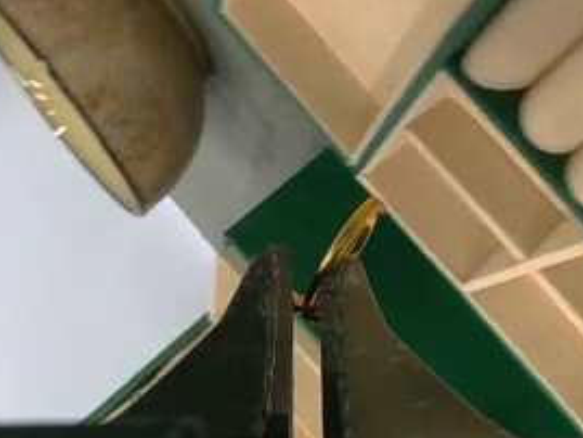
In terms of distance to the camera, which is greater: the point at (120, 369) or the point at (506, 413)?
the point at (120, 369)
What's the length of the vector from the point at (302, 155) to the point at (83, 16)?
11 cm
Estimate depth: the point at (282, 48).
25 cm
What is the distance between the camera and the point at (83, 16)?
32 cm
